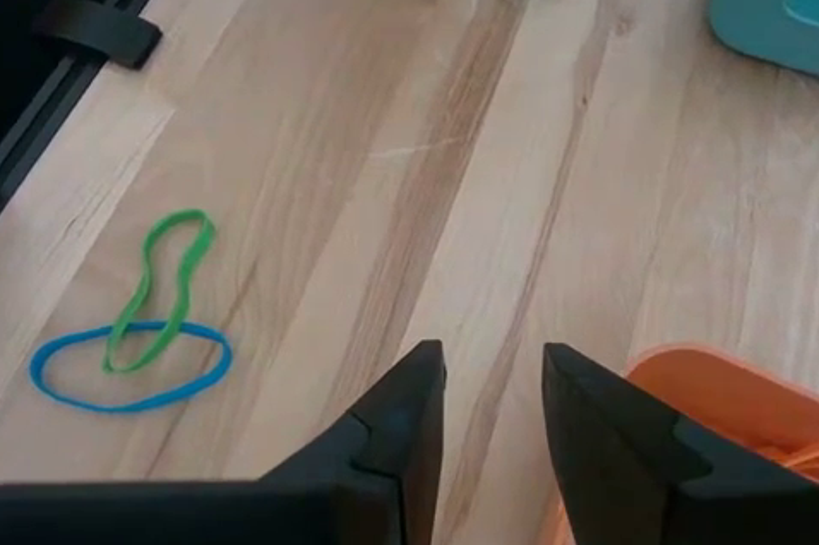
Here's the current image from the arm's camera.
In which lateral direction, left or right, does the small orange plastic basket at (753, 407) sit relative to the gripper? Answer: right
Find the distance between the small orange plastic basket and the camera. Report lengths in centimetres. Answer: 19.4
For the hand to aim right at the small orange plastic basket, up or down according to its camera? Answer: down
